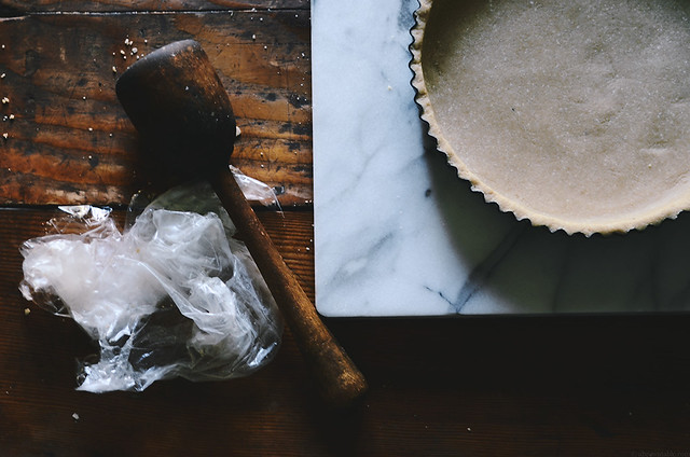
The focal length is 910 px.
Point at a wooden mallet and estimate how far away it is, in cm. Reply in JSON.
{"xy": [206, 150], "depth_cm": 59.7}
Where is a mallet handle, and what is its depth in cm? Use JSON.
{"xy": [292, 302], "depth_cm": 59.5}
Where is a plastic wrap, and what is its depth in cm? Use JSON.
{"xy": [155, 292], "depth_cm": 62.5}
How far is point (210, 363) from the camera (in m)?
0.622
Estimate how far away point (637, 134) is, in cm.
59.9
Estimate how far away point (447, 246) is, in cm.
61.7
